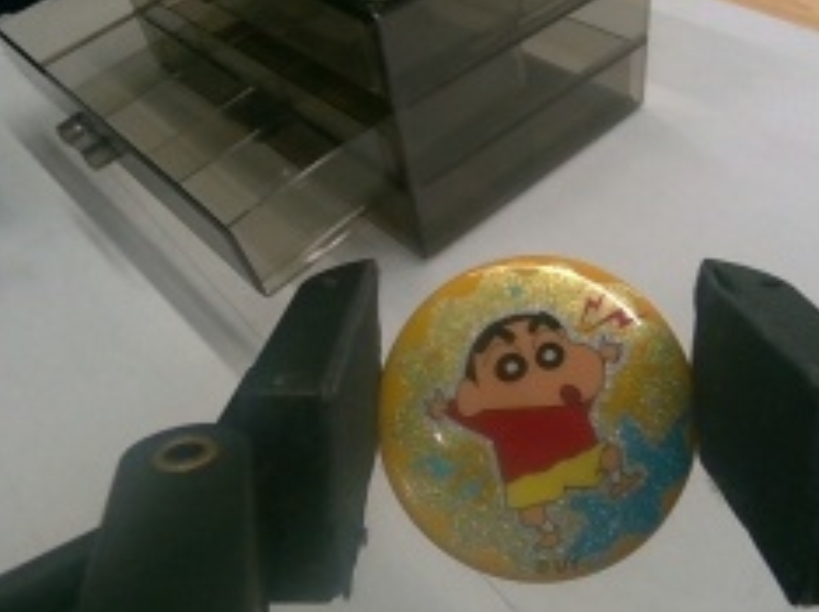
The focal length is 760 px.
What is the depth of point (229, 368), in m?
0.270
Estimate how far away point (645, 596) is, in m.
0.200
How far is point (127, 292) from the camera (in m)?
0.303
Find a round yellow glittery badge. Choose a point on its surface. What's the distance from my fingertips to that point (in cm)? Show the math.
Where the fingertips would meet: pixel (531, 323), depth ≈ 11.2 cm
Round yellow glittery badge: pixel (537, 442), depth ≈ 8.9 cm
Forward = object depth - fingertip depth = 8.9 - 11.2 = -2.3 cm
Right of the fingertips ≈ -0.1 cm
Down from the fingertips ≈ 1.2 cm
Straight-line distance = sqrt(forward^2 + right^2 + down^2) = sqrt((-2.3)^2 + (-0.1)^2 + 1.2^2) = 2.6 cm
